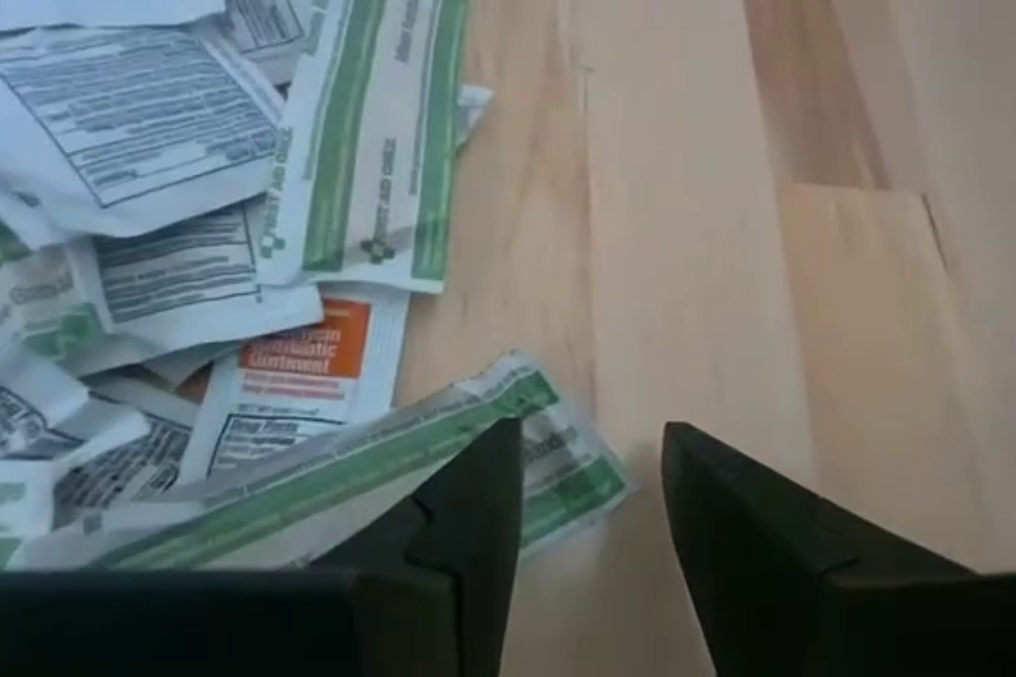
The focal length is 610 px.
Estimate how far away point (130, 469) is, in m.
0.099
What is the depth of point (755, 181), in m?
0.141
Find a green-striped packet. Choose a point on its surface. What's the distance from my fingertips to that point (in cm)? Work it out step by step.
Where the fingertips would meet: pixel (594, 444), depth ≈ 10.9 cm
Green-striped packet: pixel (365, 157), depth ≈ 12.3 cm
Ahead = object depth − fingertip depth = 12.3 − 10.9 = 1.4 cm
Right of the fingertips ≈ -4.5 cm
Down from the fingertips ≈ -5.5 cm
Total distance = √(ahead² + right² + down²) = √(1.4² + (-4.5)² + (-5.5)²) = 7.2 cm
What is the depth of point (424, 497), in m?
0.075
